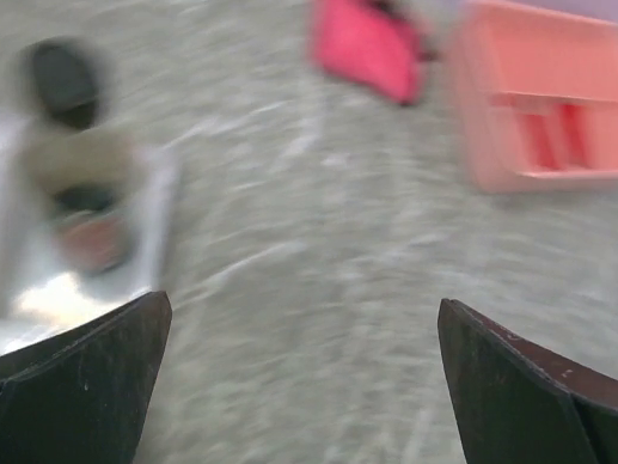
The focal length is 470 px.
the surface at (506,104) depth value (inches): 22.4
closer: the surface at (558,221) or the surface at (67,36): surface at (67,36)
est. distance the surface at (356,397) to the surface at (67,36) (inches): 17.5
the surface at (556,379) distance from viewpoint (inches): 3.2
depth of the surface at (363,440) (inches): 17.6
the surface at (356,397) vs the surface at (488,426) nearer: surface at (488,426)
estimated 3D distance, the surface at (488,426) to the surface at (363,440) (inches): 15.0
